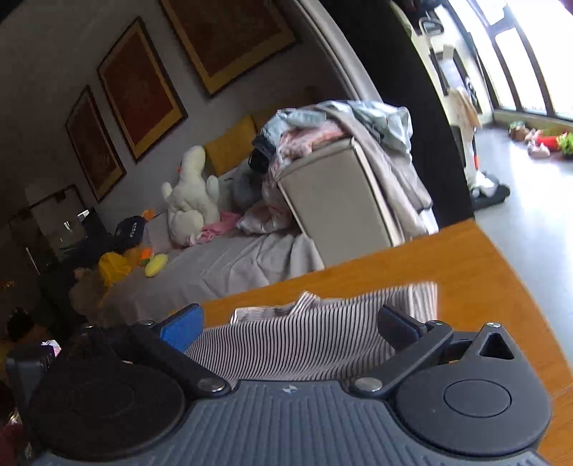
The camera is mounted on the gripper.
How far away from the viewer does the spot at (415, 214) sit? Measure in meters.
0.835 meters from the camera.

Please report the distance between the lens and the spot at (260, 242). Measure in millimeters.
Estimated at 919 millimeters.

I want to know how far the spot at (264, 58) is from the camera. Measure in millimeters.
1290 millimeters, roughly.

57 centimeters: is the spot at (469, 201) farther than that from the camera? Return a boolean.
True

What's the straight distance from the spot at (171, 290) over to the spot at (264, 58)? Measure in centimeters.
Just about 135.1 centimeters.

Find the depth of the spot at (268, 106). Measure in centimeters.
It's roughly 143.3 centimeters from the lens.

